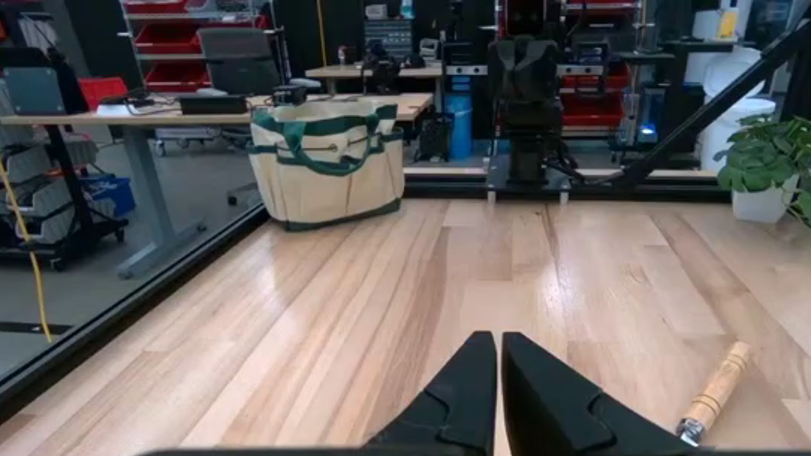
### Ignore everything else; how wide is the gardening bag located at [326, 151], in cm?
Roughly 19.2 cm

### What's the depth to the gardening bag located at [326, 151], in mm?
Roughly 582 mm

